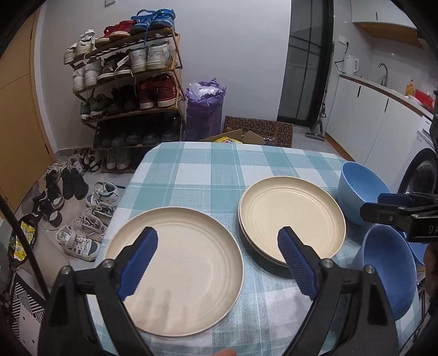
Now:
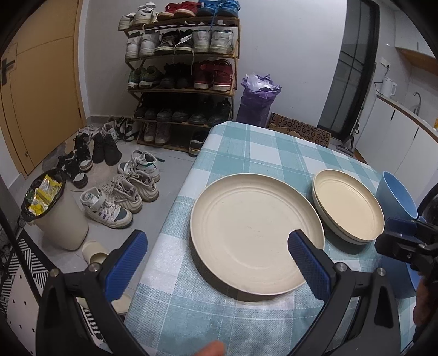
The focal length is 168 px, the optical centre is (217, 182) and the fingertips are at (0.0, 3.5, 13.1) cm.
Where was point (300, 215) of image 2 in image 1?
[221, 244]
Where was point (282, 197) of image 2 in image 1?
[201, 227]
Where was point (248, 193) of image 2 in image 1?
[164, 228]
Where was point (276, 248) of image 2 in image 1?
[196, 283]
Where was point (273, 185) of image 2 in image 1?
[189, 215]
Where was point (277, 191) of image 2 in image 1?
[195, 221]
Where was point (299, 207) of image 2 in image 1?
[219, 236]
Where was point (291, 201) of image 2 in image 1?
[211, 230]
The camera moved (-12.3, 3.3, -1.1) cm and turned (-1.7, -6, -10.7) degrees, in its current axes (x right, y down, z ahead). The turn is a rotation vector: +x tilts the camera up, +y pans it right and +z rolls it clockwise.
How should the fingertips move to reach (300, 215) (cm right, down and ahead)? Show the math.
In image 1: (221, 244)
Lens distortion: too large to triangulate
Depth ≈ 25.0 cm
Right of the camera ≈ 13.7 cm
Down from the camera ≈ 5.5 cm
Offset = (right, down, depth) − fingertips = (13.7, 5.5, 25.0) − (0.0, 3.5, 13.1) = (13.7, 2.0, 11.9) cm
Is that point where the fingertips would close? no
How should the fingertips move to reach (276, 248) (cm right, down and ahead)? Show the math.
In image 1: (196, 283)
Lens distortion: too large to triangulate
Depth ≈ 20.9 cm
Right of the camera ≈ 8.0 cm
Down from the camera ≈ 9.1 cm
Offset = (right, down, depth) − fingertips = (8.0, 9.1, 20.9) − (0.0, 3.5, 13.1) = (8.0, 5.6, 7.8) cm
Is that point where the fingertips would close? no
